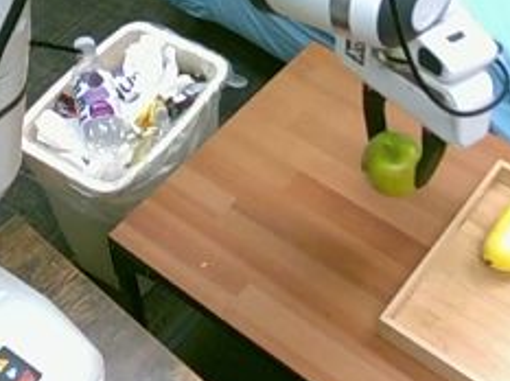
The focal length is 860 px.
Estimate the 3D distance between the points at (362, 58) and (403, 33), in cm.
20.3
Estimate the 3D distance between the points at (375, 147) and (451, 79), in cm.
20.4
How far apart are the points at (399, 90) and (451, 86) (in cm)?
9.3
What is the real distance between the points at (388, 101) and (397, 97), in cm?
5.7
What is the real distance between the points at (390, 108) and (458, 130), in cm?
14.5
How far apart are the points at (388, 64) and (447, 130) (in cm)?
9.6
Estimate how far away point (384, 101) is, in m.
0.949
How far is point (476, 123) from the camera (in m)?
0.825
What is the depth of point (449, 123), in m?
0.835
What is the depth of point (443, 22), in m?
0.816
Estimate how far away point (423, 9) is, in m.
0.725
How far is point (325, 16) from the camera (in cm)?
74.5
